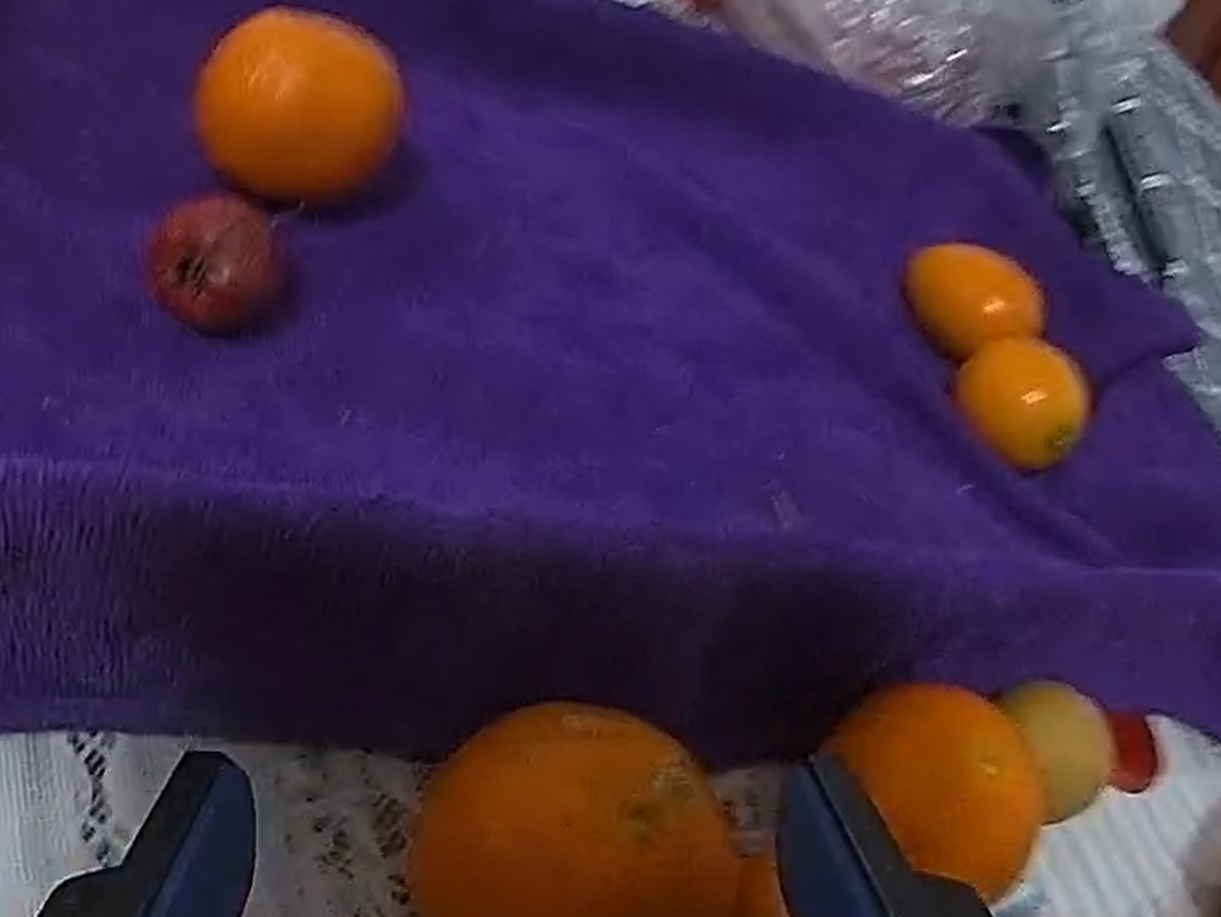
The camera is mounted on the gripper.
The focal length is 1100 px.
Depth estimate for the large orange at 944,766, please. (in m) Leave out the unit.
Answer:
0.151
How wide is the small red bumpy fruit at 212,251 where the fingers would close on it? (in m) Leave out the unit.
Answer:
0.023
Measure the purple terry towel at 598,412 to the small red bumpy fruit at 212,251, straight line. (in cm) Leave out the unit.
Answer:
8.0
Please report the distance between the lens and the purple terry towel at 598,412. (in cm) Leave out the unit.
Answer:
21.3
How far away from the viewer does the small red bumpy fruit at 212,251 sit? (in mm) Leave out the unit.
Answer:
178
